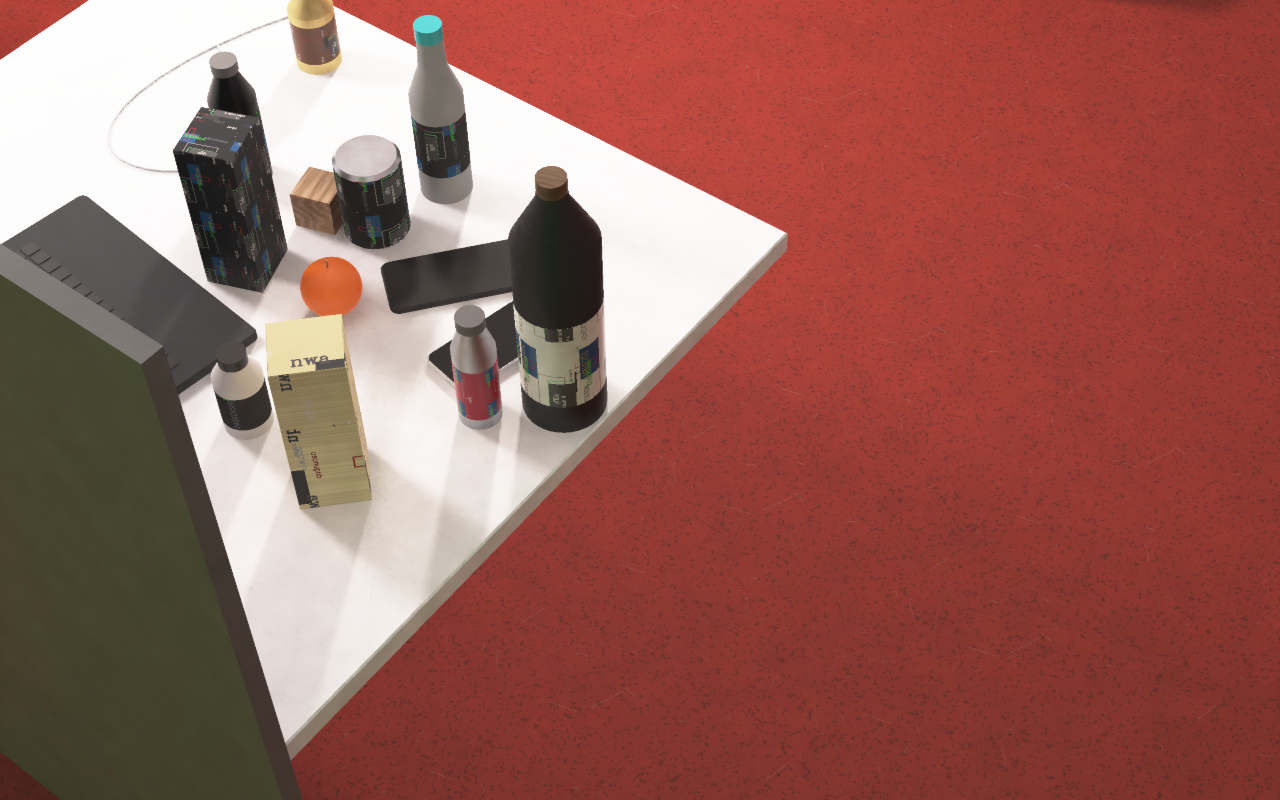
Depth-wise, of the phone at pixel <447, 277> and the bottle at pixel <559, 307>, the nearer is the bottle.
Depth-wise, of pixel <154, 265> and pixel <1200, 387>, the nearer is pixel <154, 265>.
Depth-wise, of pixel <881, 400> and the can at pixel <371, 191>, the nearer is the can at pixel <371, 191>.
The block at pixel <317, 202> has a depth from the camera of 2.0 meters.
The picture puts pixel <696, 42> at a depth of 3.2 meters.
From where the picture was taken, pixel <369, 484> is about 1.8 meters away.
From the look of it, pixel <110, 269> is 2.0 meters from the camera.
